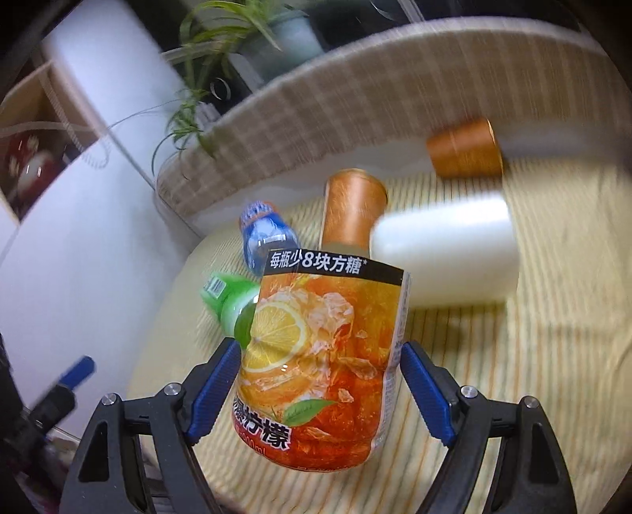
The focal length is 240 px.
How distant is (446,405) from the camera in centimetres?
6.6

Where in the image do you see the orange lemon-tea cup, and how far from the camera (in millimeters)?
(320, 348), 87 millimeters

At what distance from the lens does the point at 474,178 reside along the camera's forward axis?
0.238m

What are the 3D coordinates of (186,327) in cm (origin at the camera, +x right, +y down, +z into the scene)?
(-20.7, 8.2, 33.7)

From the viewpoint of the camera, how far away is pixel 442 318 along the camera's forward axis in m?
0.168

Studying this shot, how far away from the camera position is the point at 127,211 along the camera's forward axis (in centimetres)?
42.3

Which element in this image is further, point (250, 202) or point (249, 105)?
point (250, 202)

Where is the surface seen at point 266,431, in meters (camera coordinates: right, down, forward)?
(-0.021, 0.063, 0.082)

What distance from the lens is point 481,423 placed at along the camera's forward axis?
53mm

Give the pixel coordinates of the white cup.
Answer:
(446, 253)

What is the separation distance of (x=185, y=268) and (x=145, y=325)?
0.174m

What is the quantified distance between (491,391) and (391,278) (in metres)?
0.115

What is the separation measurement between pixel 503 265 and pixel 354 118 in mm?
260

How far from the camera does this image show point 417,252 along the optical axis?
136 mm

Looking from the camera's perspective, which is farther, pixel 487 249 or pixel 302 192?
pixel 302 192

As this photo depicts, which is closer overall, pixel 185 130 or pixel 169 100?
pixel 185 130

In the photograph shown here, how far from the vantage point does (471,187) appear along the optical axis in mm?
234

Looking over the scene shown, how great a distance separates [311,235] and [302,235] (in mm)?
15

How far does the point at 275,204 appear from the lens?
43.5 cm
